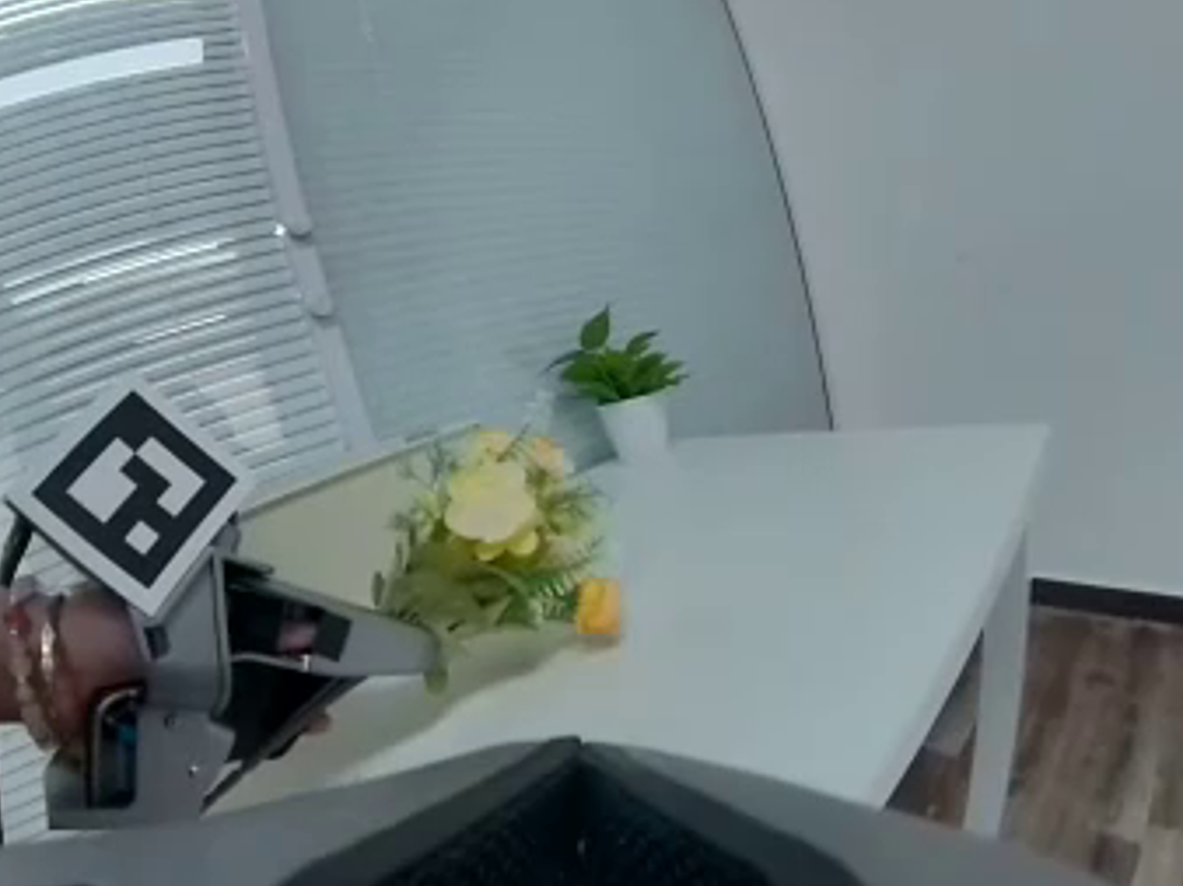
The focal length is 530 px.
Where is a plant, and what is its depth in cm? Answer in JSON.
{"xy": [600, 372], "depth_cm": 74.8}
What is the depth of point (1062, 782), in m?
0.746
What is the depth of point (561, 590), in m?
0.281
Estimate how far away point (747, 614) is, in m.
0.312
